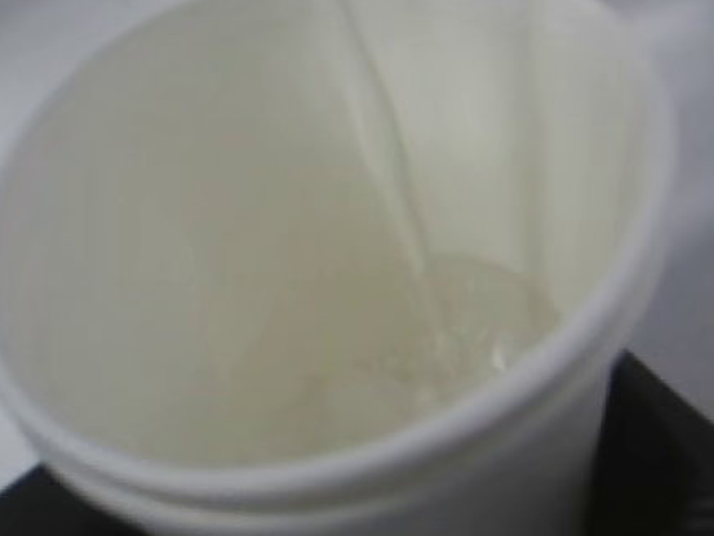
Pixel (x=688, y=115) lies at roughly 21 centimeters from the camera.
Between pixel (x=72, y=19) and pixel (x=691, y=425), the one more in the foreground is pixel (x=691, y=425).
From the viewpoint of this photo, pixel (x=673, y=513) is 9 centimeters away.
From the lens, pixel (x=681, y=295) is about 18 centimeters away.
The Euclidean distance from pixel (x=688, y=115) to pixel (x=72, y=19) measures 27 centimeters.
From the look of it, pixel (x=64, y=60) is 34 centimeters from the camera.
Pixel (x=681, y=295) and pixel (x=673, y=513) sit about 10 centimeters from each other.
The depth of pixel (x=654, y=515) is 10 centimeters.
